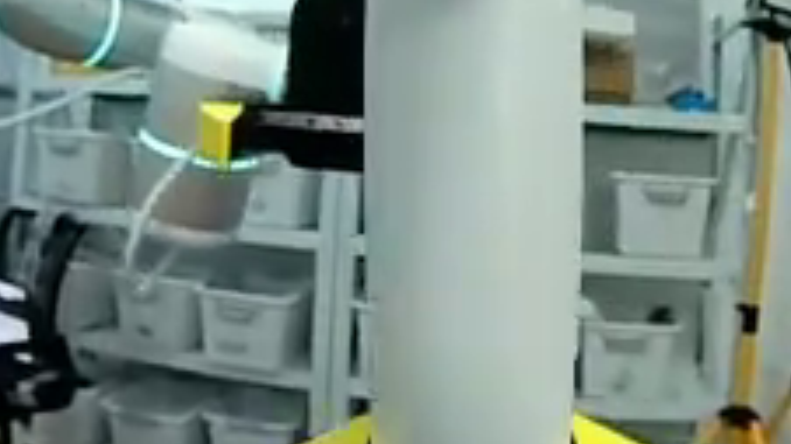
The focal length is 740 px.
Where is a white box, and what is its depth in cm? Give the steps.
Position in the image: (659, 211)
Edge pixels: (619, 213), (710, 218)
Apparent size = sqrt((710 - 619)**2 + (218 - 213)**2) = 91 px
Actual size ~ 26.4 cm
Distance from the camera = focal length * actual size / apparent size = 740 * 26.4 / 91 = 214.7 cm
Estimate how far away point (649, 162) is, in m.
2.483
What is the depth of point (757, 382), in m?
2.410
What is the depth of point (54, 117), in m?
2.580
